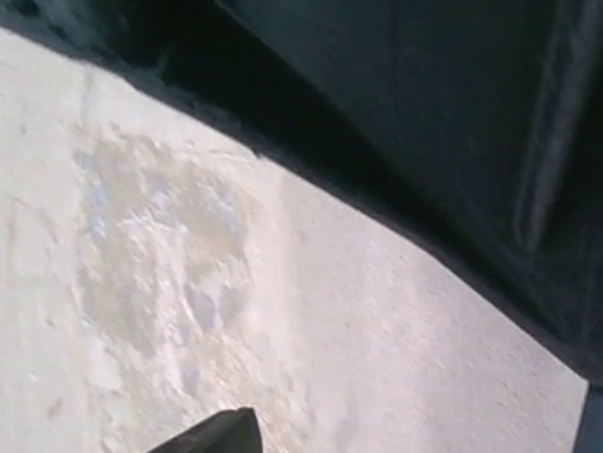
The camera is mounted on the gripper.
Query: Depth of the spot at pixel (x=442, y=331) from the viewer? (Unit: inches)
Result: Depth: 7.5 inches.
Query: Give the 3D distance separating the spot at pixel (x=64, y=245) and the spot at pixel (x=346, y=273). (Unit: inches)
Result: 5.0 inches or so.
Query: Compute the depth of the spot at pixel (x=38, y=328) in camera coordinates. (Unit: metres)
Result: Close to 0.325 metres.
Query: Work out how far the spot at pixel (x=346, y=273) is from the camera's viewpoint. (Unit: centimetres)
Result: Looks like 20.9 centimetres.
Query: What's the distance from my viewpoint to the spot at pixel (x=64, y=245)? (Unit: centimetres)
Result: Its depth is about 30.0 centimetres.
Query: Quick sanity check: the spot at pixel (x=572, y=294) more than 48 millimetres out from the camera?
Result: Yes.
